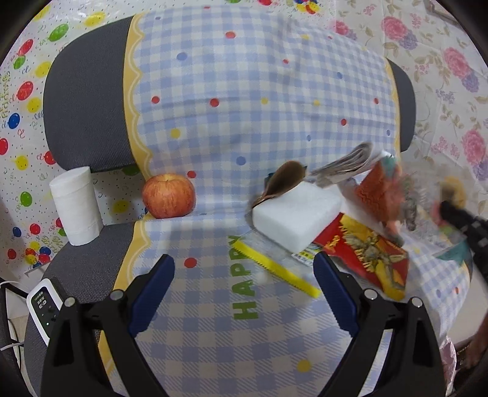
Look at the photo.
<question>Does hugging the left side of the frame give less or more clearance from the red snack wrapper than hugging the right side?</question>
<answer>more</answer>
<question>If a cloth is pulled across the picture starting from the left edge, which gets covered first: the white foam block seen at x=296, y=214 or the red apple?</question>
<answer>the red apple</answer>
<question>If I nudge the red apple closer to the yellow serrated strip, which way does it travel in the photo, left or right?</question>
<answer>right</answer>
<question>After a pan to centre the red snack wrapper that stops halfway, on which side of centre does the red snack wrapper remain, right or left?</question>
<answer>right</answer>
